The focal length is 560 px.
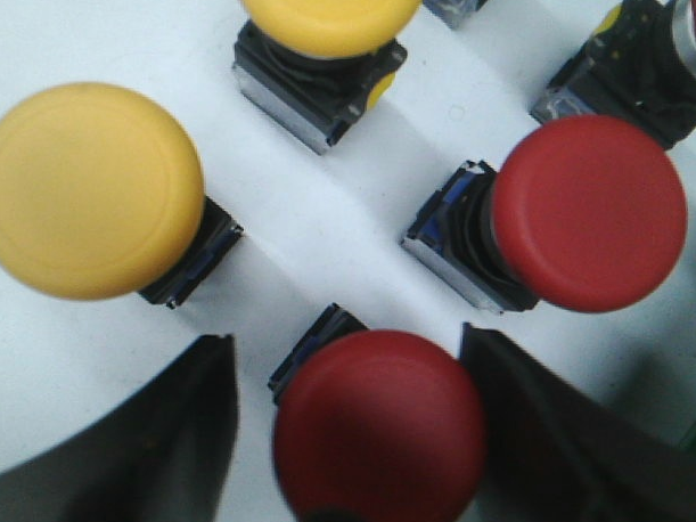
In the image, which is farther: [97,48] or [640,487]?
[97,48]

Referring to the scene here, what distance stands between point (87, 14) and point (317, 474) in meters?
0.153

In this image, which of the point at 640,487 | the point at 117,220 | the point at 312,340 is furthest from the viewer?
the point at 312,340

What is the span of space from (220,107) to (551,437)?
0.135m

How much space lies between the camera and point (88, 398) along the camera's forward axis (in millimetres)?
163

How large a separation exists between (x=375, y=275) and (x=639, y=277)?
0.083 m

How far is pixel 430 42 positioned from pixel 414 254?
70 mm

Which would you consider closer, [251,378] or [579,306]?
[579,306]

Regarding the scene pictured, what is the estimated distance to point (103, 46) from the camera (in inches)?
6.66

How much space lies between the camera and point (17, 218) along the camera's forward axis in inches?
3.64

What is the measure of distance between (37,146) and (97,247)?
0.78 inches

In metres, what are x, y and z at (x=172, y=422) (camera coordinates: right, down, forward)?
(-0.026, 0.024, 0.083)

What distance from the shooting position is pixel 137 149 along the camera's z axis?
0.095m

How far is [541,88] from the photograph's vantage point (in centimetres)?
18.6

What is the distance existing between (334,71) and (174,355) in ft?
0.311

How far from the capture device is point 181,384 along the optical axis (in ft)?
0.311

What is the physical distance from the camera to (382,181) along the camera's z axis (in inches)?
6.99

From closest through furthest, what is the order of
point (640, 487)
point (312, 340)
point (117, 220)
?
point (640, 487) < point (117, 220) < point (312, 340)

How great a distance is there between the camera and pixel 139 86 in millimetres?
170

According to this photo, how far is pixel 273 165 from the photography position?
17.4 cm

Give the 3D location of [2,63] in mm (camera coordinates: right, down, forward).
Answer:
(-103, -59, 165)

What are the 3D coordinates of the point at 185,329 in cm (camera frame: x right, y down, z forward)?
(-4.9, 2.1, 16.8)

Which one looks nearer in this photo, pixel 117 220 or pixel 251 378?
pixel 117 220
